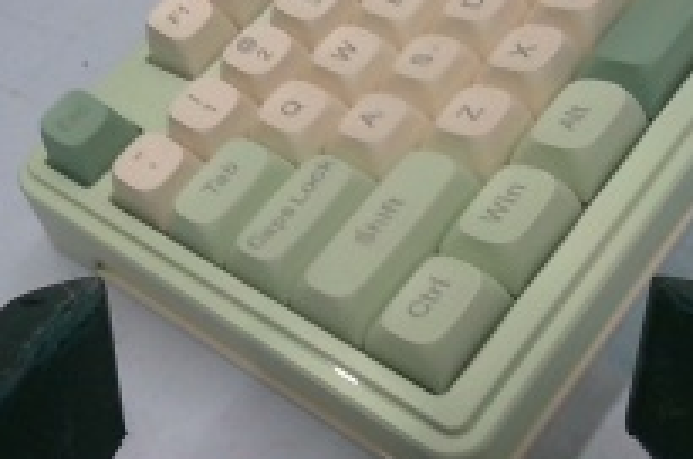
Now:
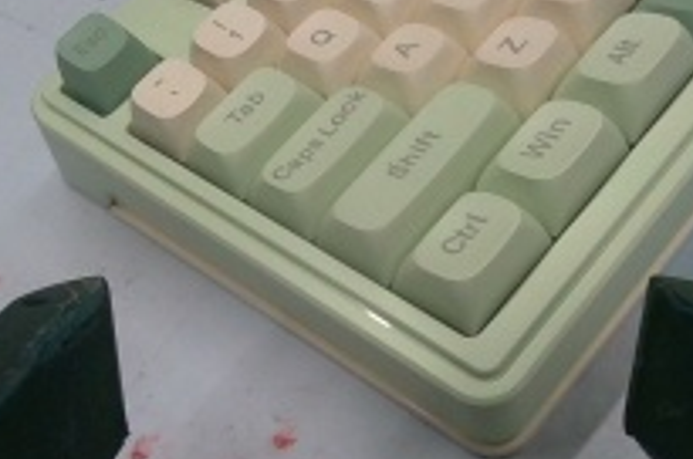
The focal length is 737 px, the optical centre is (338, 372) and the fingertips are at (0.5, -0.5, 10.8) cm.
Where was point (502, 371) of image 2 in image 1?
[469, 427]
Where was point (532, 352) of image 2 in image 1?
[497, 408]
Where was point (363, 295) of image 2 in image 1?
[335, 356]
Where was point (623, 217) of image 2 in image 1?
[579, 275]
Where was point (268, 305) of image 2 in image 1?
[248, 363]
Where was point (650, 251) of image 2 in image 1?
[608, 303]
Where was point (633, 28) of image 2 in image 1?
[582, 95]
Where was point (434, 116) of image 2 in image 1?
[398, 183]
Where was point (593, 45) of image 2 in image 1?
[545, 112]
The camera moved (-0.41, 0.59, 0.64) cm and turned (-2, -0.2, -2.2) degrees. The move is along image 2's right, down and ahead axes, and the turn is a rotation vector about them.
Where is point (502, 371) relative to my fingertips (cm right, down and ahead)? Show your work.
Match in image 1: (469, 427)
Lens distortion: small
Without the rotation = (469, 427) rotated by (2, 0.2, 2.2) degrees = (470, 406)
Disparity in y = 406 - 371 = 35 px
Pixels from centre = 406 - 372 = 34 px
Depth = (focal length * move down - pixels from centre * move ahead) / disparity = (737 * 0.59 - 34 * 0.64) / 35 = (434.83 - 21.76) / 35 = 413.07 / 35 = 11.8 cm
Right of the camera = (x - centre x) * depth / focal length = (502 - 338) * 11.8 / 737 = 2.6 cm
Down from the camera = (y - centre y) * depth / focal length = (371 - 372) * 11.8 / 737 = 0.0 cm
From the fingertips = (right, down, depth) - fingertips = (2.6, 0.0, 11.8) - (0.5, -0.5, 10.8) = (2.1, 0.5, 1.0) cm
Between the fingers? maybe
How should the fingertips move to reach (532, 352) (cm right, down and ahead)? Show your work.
Match in image 1: (497, 408)
Lens distortion: small
Without the rotation = (497, 408) rotated by (2, 0.2, 2.2) degrees = (498, 388)
Disparity in y = 388 - 352 = 36 px
Pixels from centre = 388 - 372 = 16 px
Depth = (focal length * move down - pixels from centre * move ahead) / disparity = (737 * 0.59 - 16 * 0.64) / 36 = (434.83 - 10.24) / 36 = 424.59 / 36 = 11.8 cm
Right of the camera = (x - centre x) * depth / focal length = (532 - 338) * 11.8 / 737 = 3.1 cm
Down from the camera = (y - centre y) * depth / focal length = (352 - 372) * 11.8 / 737 = -0.3 cm
From the fingertips = (right, down, depth) - fingertips = (3.1, -0.3, 11.8) - (0.5, -0.5, 10.8) = (2.6, 0.2, 1.0) cm
Between the fingers? maybe
